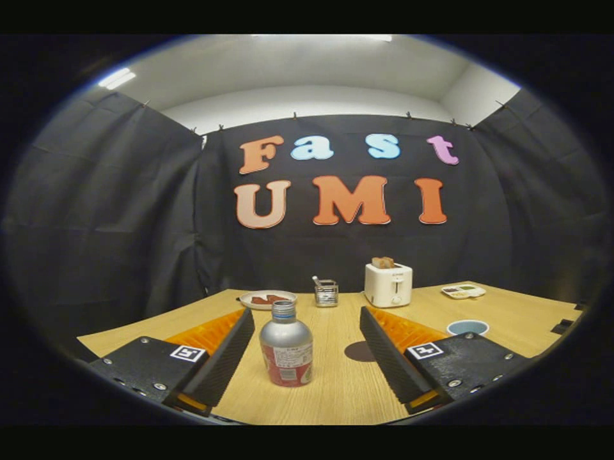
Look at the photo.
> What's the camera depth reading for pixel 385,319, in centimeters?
11.9 cm
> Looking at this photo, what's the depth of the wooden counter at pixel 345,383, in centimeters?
24.9 cm
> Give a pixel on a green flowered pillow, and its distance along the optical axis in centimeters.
The camera can't see the green flowered pillow from here.
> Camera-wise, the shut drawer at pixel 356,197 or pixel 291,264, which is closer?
I don't see any shut drawer in this image.
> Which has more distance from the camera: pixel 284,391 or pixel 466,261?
pixel 466,261
